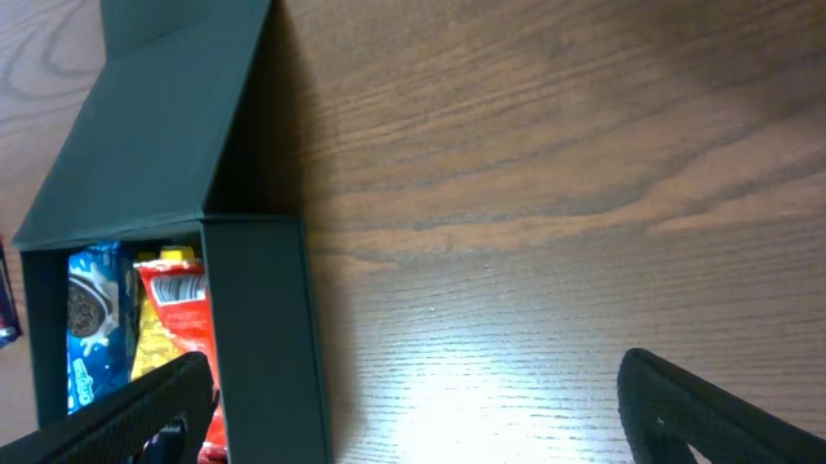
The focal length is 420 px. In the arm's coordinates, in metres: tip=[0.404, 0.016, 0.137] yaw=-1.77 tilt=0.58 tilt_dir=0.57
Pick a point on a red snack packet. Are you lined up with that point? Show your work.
Red snack packet: at (173, 277)
Where the gripper would land: (522, 288)
Error right in the picture ≈ -0.223 m
Error up in the picture ≈ -0.003 m
Picture right, in the arm's axes = (cos(yaw), sin(yaw)) = (cos(-1.77), sin(-1.77)) = (-0.198, -0.980)
Picture up, in the arm's axes = (-sin(yaw), cos(yaw)) = (0.980, -0.198)
Move = error right * picture right + error up * picture up = -0.223 * (-0.198, -0.980) + (-0.003) * (0.980, -0.198) = (0.041, 0.219) m
New position = tip + move = (0.404, 0.016) + (0.041, 0.219) = (0.445, 0.235) m
Length of the move = sqrt(0.041^2 + 0.219^2) = 0.223 m
Lined up (within 0.02 m)? 0.223 >= 0.02, so no
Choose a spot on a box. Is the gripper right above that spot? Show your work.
Box: at (138, 186)
Where the gripper would land: (522, 288)
Error right in the picture ≈ -0.220 m
Error up in the picture ≈ 0.057 m
Picture right, in the arm's axes = (cos(yaw), sin(yaw)) = (cos(-1.77), sin(-1.77)) = (-0.198, -0.980)
Picture up, in the arm's axes = (-sin(yaw), cos(yaw)) = (0.980, -0.198)
Move = error right * picture right + error up * picture up = -0.220 * (-0.198, -0.980) + 0.057 * (0.980, -0.198) = (0.099, 0.204) m
New position = tip + move = (0.404, 0.016) + (0.099, 0.204) = (0.503, 0.220) m
Length of the move = sqrt(0.099^2 + 0.204^2) = 0.227 m
Lined up (within 0.02 m)? 0.227 >= 0.02, so no
